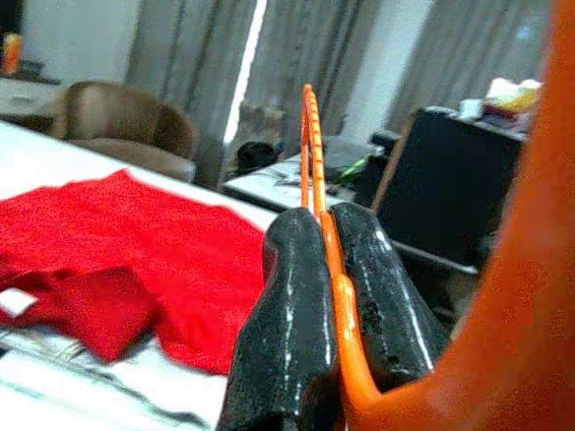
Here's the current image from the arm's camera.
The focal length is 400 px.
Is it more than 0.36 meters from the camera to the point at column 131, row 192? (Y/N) Y
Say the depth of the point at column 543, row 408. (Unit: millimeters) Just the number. 61
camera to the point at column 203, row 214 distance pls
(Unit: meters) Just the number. 0.705
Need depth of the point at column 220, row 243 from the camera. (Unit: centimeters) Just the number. 60.3
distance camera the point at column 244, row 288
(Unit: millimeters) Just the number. 503
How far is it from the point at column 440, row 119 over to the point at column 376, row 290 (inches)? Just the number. 35.8
